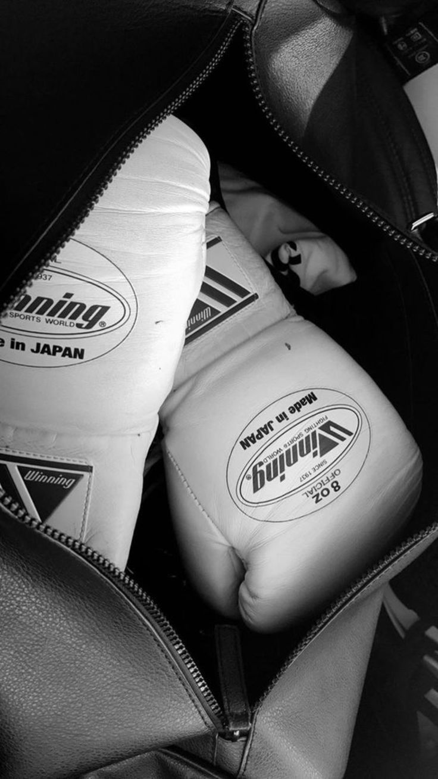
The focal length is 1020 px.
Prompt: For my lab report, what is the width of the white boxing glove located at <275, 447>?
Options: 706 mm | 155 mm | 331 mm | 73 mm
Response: 155 mm

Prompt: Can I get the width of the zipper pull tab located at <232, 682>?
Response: 14 mm.

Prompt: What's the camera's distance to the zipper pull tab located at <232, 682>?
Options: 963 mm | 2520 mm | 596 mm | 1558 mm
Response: 596 mm

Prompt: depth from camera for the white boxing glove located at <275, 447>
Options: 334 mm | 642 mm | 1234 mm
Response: 642 mm

